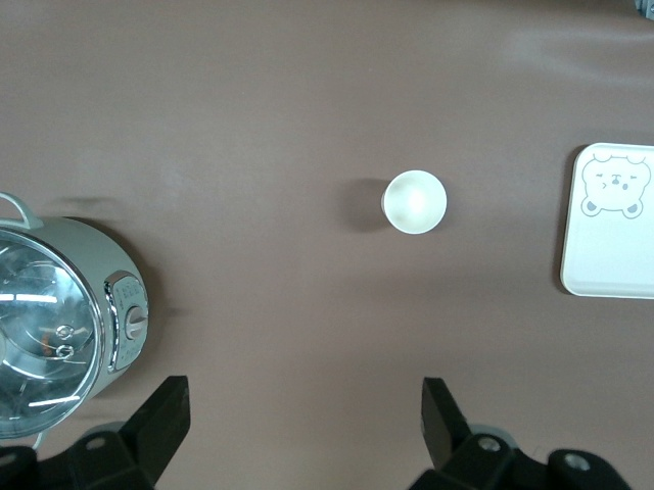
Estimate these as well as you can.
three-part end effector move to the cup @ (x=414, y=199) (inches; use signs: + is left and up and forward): [-4.7, 3.8, 14.2]
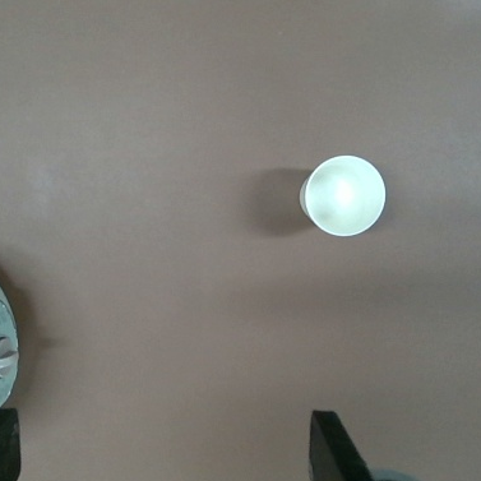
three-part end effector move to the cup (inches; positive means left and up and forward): [-6.3, 3.5, 13.9]
